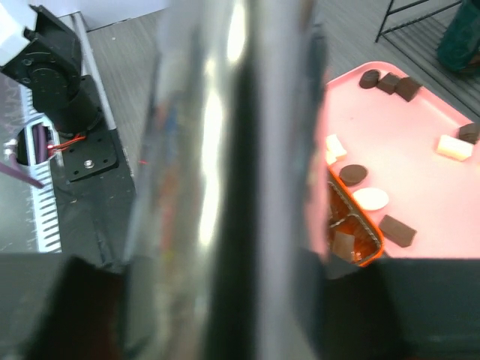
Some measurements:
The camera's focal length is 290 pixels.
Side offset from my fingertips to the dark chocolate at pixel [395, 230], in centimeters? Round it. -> Right: 17 cm.
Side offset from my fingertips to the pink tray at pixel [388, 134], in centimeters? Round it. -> Right: 20 cm.
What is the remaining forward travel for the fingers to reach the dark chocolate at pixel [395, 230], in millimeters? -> Approx. 79 mm.
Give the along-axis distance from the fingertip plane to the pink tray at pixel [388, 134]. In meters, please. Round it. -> Approx. 0.22 m.
